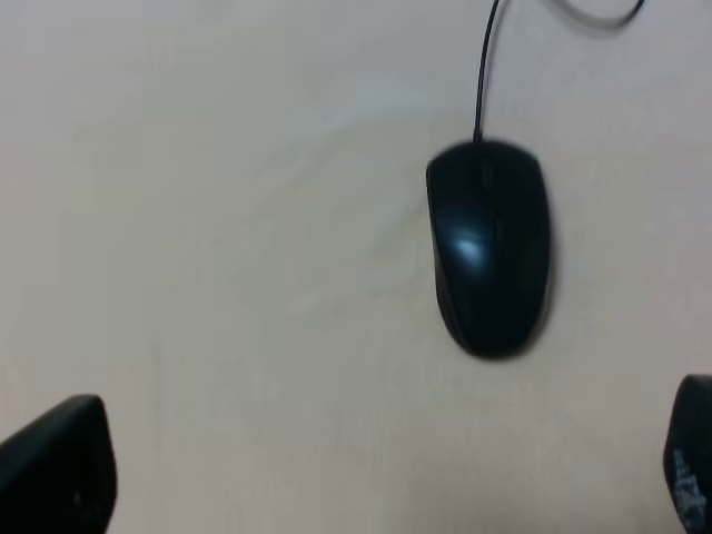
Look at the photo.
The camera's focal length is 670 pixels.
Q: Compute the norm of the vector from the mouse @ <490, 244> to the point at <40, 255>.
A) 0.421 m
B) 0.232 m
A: B)
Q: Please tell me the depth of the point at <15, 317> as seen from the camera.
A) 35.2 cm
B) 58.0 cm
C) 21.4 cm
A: A)
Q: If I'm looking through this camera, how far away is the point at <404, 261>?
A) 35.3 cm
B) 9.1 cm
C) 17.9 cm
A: A)
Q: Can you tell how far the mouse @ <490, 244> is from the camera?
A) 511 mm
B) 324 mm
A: B)
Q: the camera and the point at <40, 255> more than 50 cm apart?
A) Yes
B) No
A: B)
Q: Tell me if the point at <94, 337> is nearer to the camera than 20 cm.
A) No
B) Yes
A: A)
